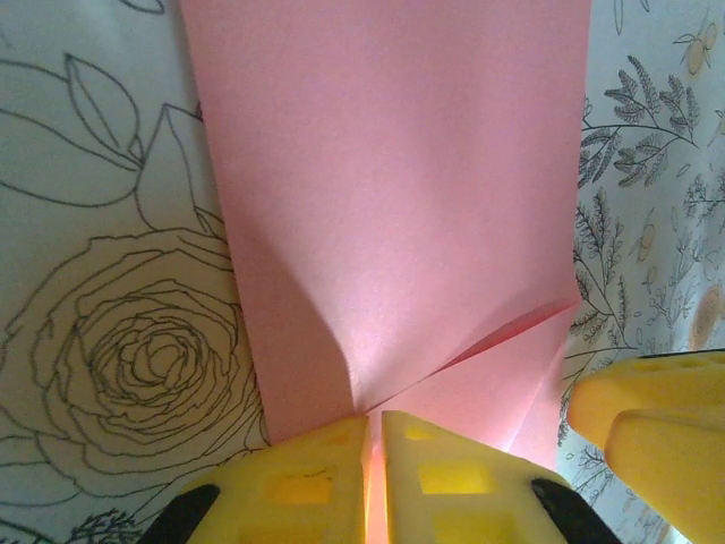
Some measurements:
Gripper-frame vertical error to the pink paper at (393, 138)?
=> up 59 millimeters
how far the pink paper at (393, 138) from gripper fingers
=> 60 millimeters
